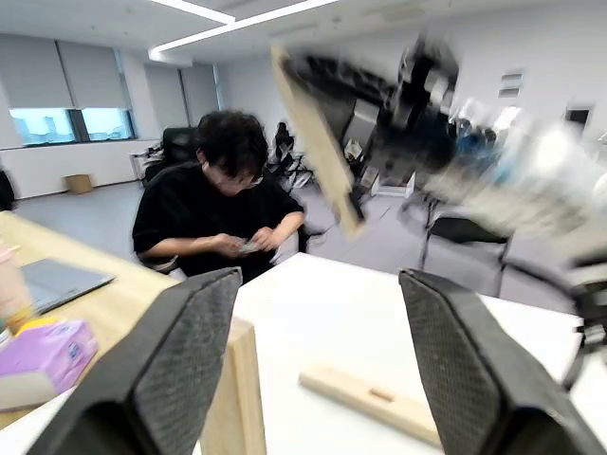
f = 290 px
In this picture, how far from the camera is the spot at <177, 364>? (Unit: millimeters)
61 millimeters.
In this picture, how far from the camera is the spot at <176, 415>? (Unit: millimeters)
61 millimeters.
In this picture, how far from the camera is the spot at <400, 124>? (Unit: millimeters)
188 millimeters.
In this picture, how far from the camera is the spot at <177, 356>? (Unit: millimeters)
61 millimeters.
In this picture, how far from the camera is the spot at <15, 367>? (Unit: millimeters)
394 millimeters.
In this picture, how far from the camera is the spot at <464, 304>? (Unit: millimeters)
67 millimeters.
